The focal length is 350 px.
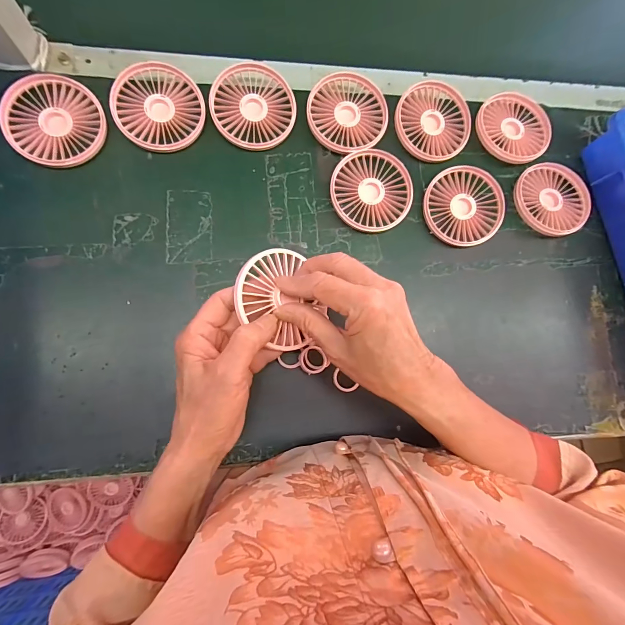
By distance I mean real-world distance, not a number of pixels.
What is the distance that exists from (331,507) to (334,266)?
6.49 inches

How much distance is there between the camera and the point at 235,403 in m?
0.251

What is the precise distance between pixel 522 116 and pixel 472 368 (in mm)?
311

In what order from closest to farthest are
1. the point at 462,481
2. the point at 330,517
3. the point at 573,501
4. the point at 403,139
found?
the point at 330,517 → the point at 462,481 → the point at 573,501 → the point at 403,139

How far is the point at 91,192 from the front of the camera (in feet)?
1.139

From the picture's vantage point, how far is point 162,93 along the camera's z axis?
359 millimetres

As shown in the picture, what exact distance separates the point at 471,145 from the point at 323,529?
41.9 centimetres

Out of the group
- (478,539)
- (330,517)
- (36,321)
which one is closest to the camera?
(478,539)

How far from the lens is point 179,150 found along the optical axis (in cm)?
36.2

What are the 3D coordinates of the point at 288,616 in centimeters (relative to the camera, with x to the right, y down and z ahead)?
(-1.1, 13.9, 16.0)

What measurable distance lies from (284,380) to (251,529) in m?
0.159

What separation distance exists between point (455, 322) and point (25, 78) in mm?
492

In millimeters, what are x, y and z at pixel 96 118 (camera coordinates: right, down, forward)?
(-215, -192, 348)

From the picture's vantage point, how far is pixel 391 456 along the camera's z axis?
25.0cm

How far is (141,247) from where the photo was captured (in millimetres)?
348

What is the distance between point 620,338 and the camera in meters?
0.406

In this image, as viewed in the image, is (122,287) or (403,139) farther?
(403,139)

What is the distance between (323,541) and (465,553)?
7.6cm

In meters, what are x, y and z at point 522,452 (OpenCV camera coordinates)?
(0.166, 0.111, 0.278)

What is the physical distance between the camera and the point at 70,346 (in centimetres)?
33.0

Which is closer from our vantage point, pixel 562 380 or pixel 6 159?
pixel 6 159

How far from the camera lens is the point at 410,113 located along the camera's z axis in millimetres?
392
